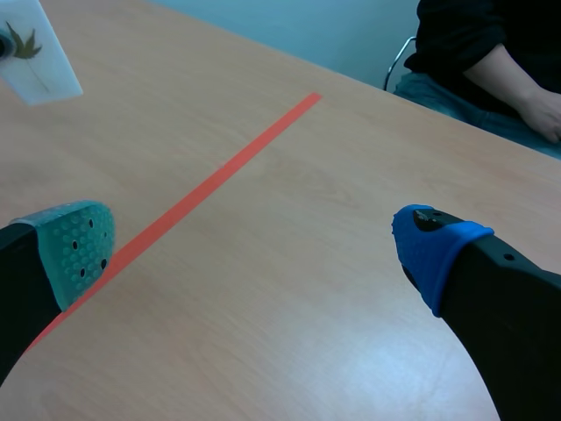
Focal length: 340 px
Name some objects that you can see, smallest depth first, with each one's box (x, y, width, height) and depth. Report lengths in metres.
- white card: [0, 0, 82, 105], 0.292 m
- red tape strip: [28, 93, 294, 257], 0.344 m

